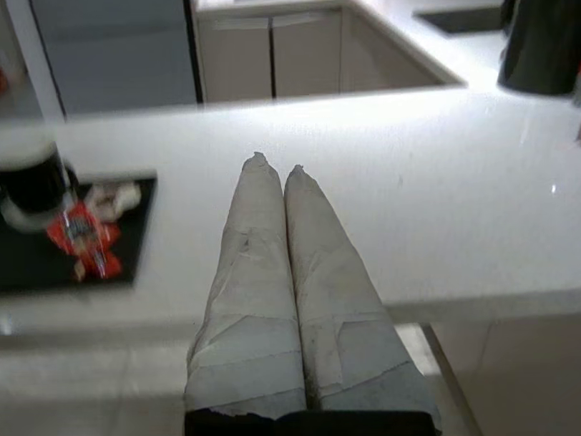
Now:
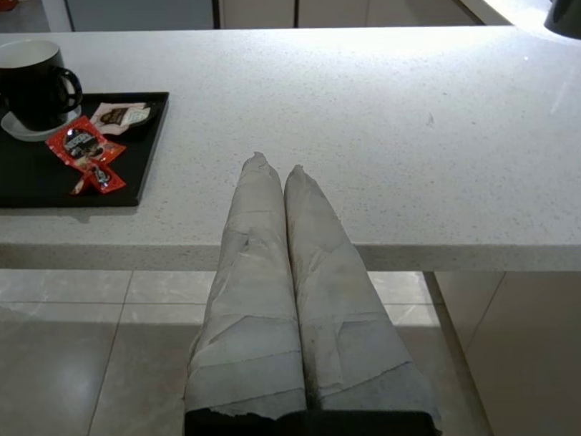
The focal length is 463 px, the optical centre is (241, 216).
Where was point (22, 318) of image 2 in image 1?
[22, 399]
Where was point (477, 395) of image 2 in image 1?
out of view
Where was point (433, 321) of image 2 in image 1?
[434, 369]
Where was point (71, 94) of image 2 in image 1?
[68, 185]
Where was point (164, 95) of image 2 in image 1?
[154, 176]
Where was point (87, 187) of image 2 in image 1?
[88, 273]
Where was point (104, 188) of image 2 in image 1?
[103, 273]
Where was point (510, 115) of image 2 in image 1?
[472, 171]
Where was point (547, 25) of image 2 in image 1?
[499, 82]
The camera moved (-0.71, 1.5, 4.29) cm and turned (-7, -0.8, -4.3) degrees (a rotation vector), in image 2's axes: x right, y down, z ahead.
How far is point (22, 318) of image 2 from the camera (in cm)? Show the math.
Same point in image 1: (22, 399)
Lens distortion: small
Corrected for the turn = (22, 399) rotated by (7, 0.8, 4.3) degrees = (27, 320)
Shift in x = 27 − 22 = 5 px, too small to triangulate
Estimated depth ≈ 142.9 cm
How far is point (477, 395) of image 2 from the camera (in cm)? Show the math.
Same point in image 1: out of view, so can't triangulate
Estimated depth ≈ 122.2 cm
